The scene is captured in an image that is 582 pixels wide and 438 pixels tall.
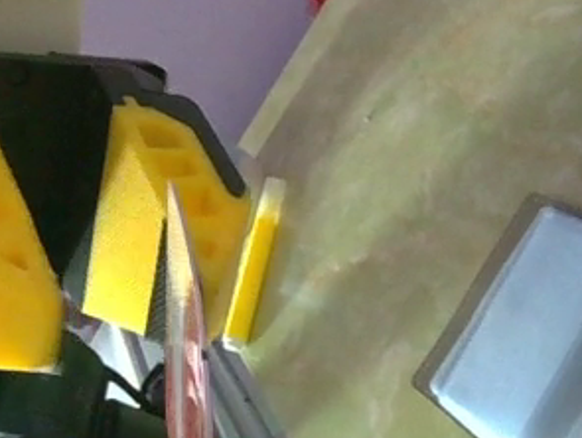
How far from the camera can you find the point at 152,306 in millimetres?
172

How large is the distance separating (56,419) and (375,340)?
17.9cm

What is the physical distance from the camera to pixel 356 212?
0.485 meters

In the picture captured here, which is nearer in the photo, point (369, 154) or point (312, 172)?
point (369, 154)

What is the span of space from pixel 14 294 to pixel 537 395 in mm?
230

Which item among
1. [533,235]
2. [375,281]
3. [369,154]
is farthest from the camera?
[369,154]

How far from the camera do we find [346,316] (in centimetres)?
44.3

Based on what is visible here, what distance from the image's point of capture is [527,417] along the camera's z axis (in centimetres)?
30.4

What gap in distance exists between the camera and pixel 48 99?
0.632 ft

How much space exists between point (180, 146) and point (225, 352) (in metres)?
0.365

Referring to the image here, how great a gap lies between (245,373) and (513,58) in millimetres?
250

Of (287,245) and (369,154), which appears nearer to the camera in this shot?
(369,154)

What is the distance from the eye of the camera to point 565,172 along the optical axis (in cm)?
35.9

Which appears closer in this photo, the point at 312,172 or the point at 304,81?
the point at 312,172

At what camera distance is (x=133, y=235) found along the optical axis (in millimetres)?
177

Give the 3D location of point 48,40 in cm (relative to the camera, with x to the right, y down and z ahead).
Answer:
(-6.5, -4.8, 19.9)

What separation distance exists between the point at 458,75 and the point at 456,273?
134 mm

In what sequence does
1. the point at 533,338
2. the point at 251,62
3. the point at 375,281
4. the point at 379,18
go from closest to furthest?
the point at 533,338 < the point at 375,281 < the point at 379,18 < the point at 251,62

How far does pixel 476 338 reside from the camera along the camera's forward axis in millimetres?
345

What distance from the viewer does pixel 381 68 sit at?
540 millimetres

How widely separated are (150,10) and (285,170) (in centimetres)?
23.6

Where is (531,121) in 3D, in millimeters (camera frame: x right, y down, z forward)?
(117, -48, 393)

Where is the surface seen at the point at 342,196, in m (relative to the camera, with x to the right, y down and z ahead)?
(0.032, -0.015, 0.508)
